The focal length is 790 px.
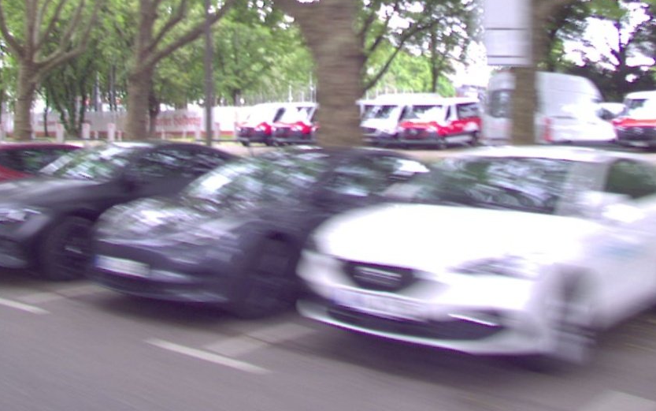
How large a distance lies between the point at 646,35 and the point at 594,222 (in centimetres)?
3190

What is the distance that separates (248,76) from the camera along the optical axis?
59482 mm

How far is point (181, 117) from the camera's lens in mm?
58238

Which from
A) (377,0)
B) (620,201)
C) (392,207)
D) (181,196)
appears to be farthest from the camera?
(377,0)

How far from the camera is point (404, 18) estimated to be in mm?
21942

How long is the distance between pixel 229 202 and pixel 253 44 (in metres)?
56.0

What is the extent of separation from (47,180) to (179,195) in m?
2.04

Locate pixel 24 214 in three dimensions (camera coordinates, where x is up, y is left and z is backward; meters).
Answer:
(-0.09, 3.03, -7.71)

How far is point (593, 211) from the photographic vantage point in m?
5.76

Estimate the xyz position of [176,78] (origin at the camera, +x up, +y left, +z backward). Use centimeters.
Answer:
(884, 1097, -5514)

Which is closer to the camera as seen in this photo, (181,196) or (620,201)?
(620,201)

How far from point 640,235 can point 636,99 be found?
27.3 metres

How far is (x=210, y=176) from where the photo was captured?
8.07 m

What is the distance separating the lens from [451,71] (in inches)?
1919

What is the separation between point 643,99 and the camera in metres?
31.2

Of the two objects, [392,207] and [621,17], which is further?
[621,17]

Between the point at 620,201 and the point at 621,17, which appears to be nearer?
the point at 620,201

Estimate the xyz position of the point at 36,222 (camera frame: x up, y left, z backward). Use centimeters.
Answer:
(-16, 288, -764)

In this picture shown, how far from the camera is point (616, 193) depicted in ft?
19.1

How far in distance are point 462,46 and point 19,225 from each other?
144ft

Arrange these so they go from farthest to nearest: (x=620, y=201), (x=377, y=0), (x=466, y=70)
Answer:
(x=466, y=70), (x=377, y=0), (x=620, y=201)

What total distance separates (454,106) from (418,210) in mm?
31846

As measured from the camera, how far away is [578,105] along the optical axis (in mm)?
22631
